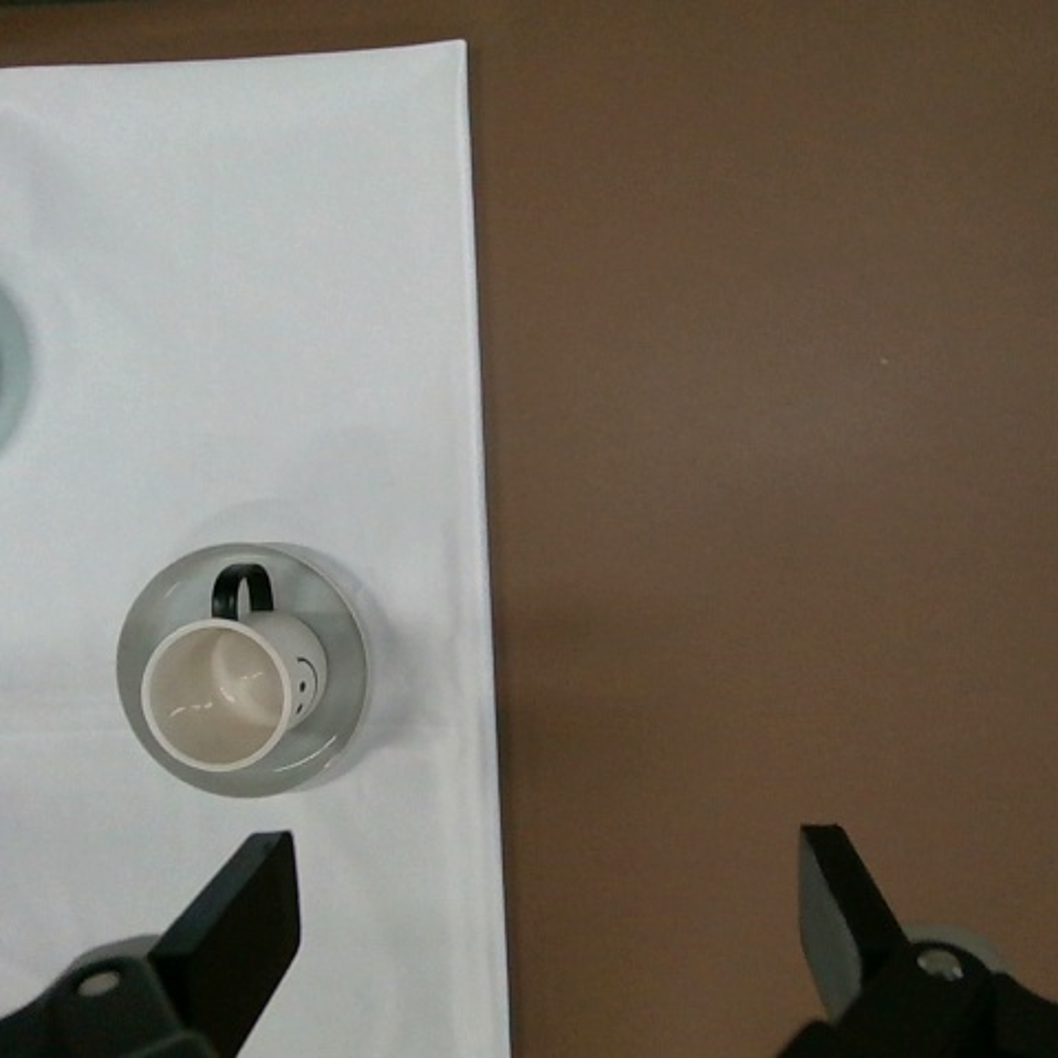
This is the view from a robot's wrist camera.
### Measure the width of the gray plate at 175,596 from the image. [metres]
0.186m

